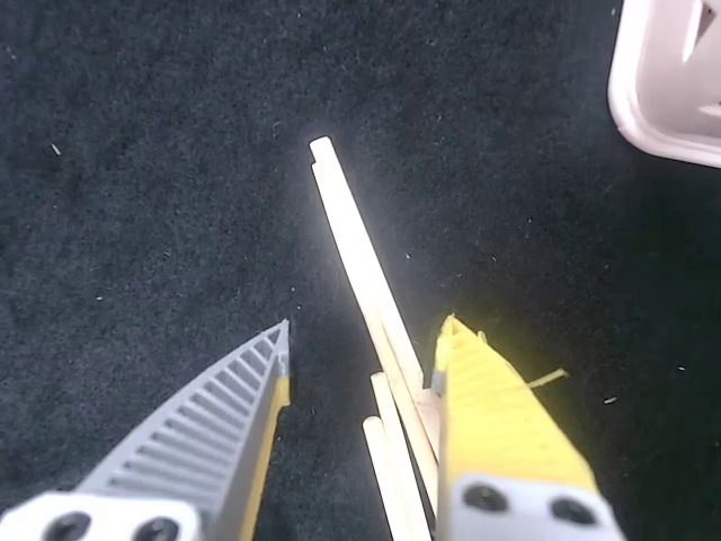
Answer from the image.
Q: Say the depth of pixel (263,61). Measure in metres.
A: about 0.151 metres
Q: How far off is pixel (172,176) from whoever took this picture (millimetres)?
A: about 152 millimetres
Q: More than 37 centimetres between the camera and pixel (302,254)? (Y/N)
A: N
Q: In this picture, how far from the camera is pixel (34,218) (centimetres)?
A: about 15.1 centimetres
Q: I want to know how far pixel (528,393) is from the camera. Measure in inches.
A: about 3.9 inches
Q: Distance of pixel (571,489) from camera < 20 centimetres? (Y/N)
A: Y
